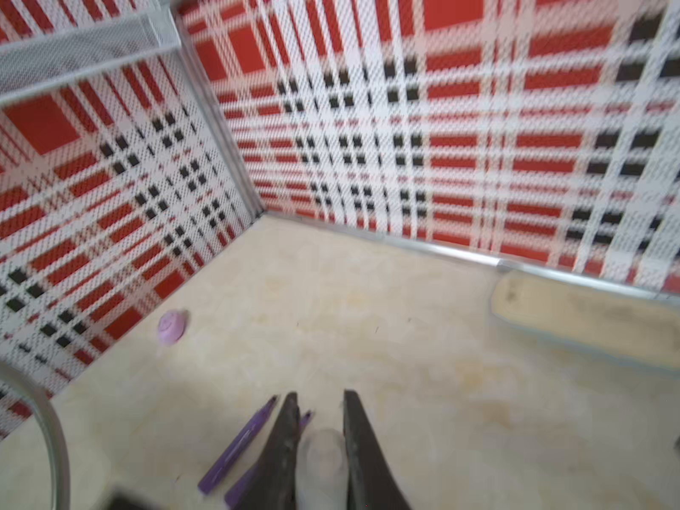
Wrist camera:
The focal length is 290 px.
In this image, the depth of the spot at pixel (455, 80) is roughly 15.2 inches.
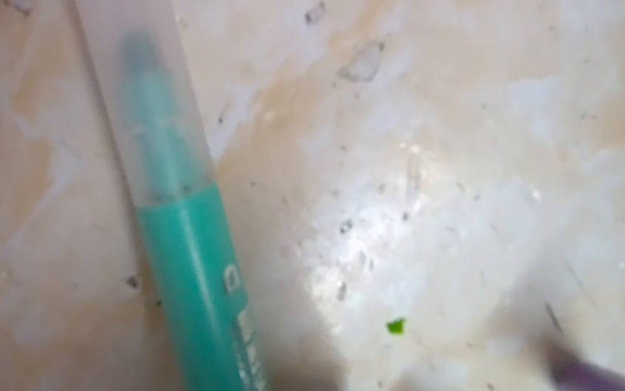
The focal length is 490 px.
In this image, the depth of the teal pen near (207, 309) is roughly 3.2 inches.
